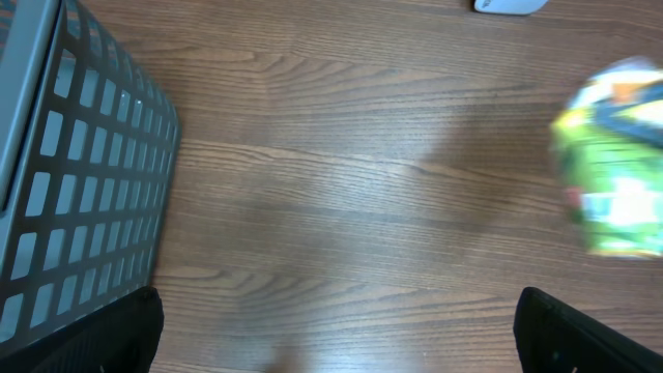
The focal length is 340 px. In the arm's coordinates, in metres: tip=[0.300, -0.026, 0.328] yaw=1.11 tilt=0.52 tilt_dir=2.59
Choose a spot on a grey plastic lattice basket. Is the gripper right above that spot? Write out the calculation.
Grey plastic lattice basket: pixel (90, 130)
Where the gripper would land: (317, 230)
Offset right in the picture ≈ -0.160 m
Offset up in the picture ≈ 0.079 m
Picture right, in the arm's axes = (cos(yaw), sin(yaw)) = (cos(1.11), sin(1.11)) = (0.445, 0.896)
Picture up, in the arm's axes = (-sin(yaw), cos(yaw)) = (-0.896, 0.445)
Move = offset right × picture right + offset up × picture up = -0.160 × (0.445, 0.896) + 0.079 × (-0.896, 0.445) = (-0.142, -0.108) m
Goal = tip + move = (0.300, -0.026) + (-0.142, -0.108) = (0.158, -0.134) m
Distance to move = √((-0.142)² + (-0.108)²) = 0.178 m
Lined up (within 0.02 m)? 0.178 ≥ 0.02, so no
